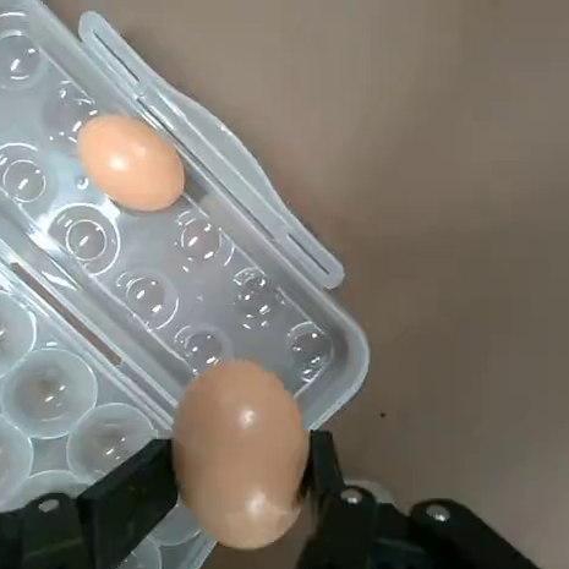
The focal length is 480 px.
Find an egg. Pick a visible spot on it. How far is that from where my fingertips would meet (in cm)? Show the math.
Where the fingertips would meet: at (241, 453), depth ≈ 15.6 cm
Egg: at (241, 436), depth ≈ 13.3 cm
Forward = object depth − fingertip depth = 13.3 − 15.6 = -2.3 cm
Right of the fingertips ≈ 0.1 cm
Down from the fingertips ≈ -1.2 cm
Total distance = √(forward² + right² + down²) = √((-2.3)² + 0.1² + (-1.2)²) = 2.6 cm
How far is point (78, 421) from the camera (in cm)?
27.6
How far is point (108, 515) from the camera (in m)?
0.10
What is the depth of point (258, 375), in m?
0.15
